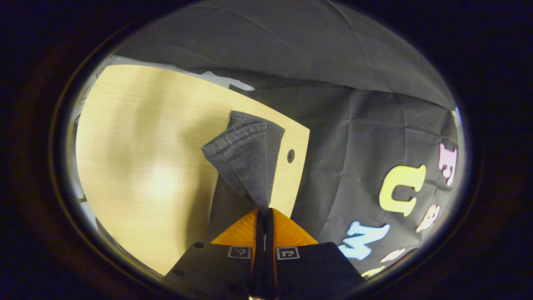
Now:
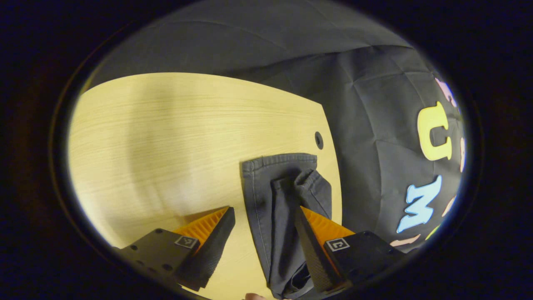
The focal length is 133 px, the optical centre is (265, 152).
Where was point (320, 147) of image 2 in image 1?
[289, 161]
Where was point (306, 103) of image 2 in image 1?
[295, 125]
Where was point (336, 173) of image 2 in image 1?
[295, 187]
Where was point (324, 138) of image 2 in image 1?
[296, 156]
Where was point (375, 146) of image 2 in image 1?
[339, 179]
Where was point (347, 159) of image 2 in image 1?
[311, 180]
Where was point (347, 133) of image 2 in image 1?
[321, 159]
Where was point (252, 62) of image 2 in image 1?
[276, 73]
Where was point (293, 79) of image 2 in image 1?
[303, 99]
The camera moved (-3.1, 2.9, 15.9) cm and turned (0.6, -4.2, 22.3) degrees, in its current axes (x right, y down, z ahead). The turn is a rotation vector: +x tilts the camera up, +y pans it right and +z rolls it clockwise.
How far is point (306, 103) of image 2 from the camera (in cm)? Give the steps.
Same point in image 1: (295, 125)
Lens distortion: too large to triangulate
Depth ≈ 42.4 cm
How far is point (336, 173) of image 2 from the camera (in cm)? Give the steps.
Same point in image 1: (295, 187)
Lens distortion: too large to triangulate
Depth ≈ 49.5 cm
